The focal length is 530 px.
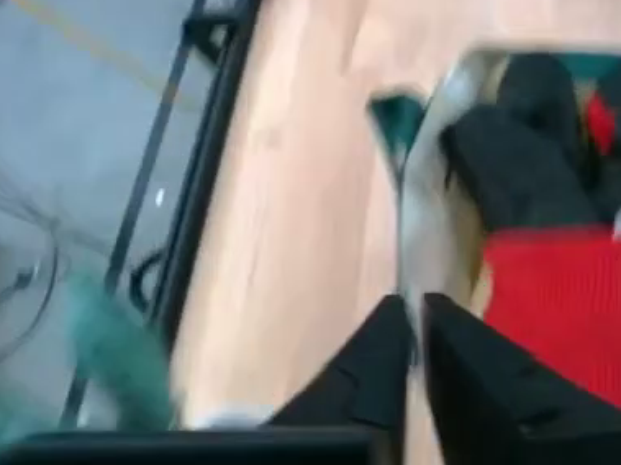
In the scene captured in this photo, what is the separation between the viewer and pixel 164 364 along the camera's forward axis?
229 mm

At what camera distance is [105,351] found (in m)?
0.228

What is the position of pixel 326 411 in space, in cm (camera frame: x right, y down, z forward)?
(0.2, 2.0, 6.1)

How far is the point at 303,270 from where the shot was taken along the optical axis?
0.404 meters

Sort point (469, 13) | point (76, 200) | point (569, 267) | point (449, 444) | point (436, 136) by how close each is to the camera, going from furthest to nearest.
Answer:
point (76, 200), point (469, 13), point (436, 136), point (569, 267), point (449, 444)

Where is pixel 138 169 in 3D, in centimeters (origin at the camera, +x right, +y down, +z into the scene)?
(-65.5, -24.4, 209.5)

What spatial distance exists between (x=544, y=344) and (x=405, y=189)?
0.267 ft

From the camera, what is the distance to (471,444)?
0.068 m

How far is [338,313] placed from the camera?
374 millimetres

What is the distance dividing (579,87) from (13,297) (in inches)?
91.50

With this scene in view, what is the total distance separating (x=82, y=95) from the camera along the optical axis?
2.522 meters

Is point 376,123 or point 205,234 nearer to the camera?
point 376,123

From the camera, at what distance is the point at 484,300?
0.188 meters

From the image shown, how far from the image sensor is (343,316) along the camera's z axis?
0.372 meters

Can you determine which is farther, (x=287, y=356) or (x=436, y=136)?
(x=287, y=356)

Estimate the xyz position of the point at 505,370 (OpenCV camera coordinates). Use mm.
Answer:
(26, 18, 69)

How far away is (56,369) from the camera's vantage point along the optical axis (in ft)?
6.078

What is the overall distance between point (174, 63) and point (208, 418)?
207.5 centimetres

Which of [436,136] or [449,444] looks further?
[436,136]

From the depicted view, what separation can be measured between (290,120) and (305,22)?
117 mm

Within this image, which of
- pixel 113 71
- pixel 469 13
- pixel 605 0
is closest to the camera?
pixel 605 0

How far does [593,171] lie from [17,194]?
2656 mm

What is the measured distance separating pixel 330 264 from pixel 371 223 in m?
0.043
